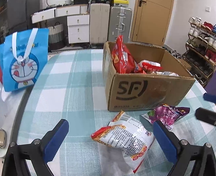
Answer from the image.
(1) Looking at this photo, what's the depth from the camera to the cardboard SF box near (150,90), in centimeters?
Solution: 17.2 centimeters
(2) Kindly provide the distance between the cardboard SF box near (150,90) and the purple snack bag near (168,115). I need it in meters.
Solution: 0.059 meters
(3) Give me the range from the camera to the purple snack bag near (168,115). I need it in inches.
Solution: 6.2 inches
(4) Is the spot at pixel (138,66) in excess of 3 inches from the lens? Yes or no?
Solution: Yes
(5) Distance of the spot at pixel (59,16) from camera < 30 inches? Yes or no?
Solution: No
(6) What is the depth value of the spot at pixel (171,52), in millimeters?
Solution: 1679 millimeters
